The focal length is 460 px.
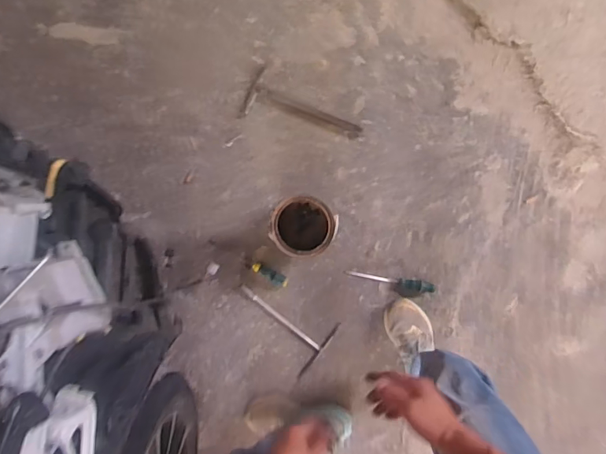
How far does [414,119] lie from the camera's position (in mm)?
1239

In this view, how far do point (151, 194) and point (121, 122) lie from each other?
0.215 meters

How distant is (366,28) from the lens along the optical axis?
4.139 feet

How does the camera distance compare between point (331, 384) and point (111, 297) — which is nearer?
point (111, 297)

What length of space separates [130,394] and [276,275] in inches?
21.14

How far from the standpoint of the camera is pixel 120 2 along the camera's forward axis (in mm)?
1266

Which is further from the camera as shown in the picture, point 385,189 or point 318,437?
point 385,189

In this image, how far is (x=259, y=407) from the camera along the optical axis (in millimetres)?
1304

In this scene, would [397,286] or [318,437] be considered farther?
[397,286]

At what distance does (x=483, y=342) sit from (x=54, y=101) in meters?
1.379

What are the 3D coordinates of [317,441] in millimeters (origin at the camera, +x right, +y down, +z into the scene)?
(22, 329, 702)

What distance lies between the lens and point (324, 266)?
128.5 cm

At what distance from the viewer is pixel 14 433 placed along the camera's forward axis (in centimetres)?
62.0

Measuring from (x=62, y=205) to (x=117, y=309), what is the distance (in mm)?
297

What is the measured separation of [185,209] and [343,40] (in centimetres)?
64.1

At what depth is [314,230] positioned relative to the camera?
125.3 cm

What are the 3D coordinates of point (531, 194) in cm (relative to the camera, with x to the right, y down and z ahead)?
(62.1, -8.9, 124.1)

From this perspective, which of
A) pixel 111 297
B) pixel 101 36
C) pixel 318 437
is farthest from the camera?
pixel 101 36

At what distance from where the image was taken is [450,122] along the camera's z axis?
123.5 centimetres

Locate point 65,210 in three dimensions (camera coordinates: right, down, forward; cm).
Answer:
(-60.1, -4.2, 115.3)

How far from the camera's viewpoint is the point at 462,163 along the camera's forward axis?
4.067ft

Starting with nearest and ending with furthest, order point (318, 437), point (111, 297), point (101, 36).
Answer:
point (318, 437), point (111, 297), point (101, 36)

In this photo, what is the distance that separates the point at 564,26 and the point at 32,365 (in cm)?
143.5
